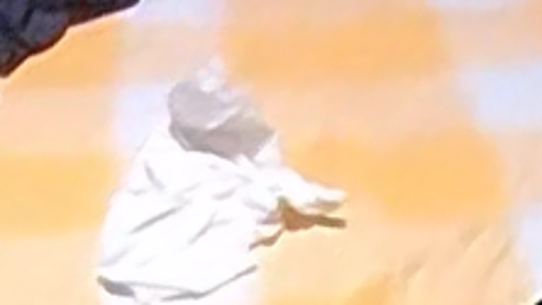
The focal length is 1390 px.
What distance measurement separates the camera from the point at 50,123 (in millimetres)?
869

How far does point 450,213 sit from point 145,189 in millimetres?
175

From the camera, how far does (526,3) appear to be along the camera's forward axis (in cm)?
104.3

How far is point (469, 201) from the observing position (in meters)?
0.800

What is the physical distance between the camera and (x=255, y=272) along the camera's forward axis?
0.726m

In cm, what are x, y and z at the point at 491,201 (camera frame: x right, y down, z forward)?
(12.4, 2.7, 78.9)

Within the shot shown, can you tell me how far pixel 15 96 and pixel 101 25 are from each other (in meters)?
0.093

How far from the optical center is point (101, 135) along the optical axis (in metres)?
0.848

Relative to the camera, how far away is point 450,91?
901 millimetres

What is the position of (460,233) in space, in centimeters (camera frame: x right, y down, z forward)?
(10.6, 4.5, 79.0)

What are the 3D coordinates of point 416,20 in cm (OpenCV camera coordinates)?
(10.6, -9.6, 101.7)

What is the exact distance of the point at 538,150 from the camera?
811 mm

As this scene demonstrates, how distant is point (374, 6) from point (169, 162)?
0.303m

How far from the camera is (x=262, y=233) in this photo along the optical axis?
29.78 inches

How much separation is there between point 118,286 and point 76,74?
261 millimetres

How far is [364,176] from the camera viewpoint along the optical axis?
0.848 meters

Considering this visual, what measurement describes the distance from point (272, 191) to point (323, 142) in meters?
0.131

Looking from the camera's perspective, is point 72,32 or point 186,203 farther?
point 72,32

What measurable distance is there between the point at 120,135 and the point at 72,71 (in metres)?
0.110
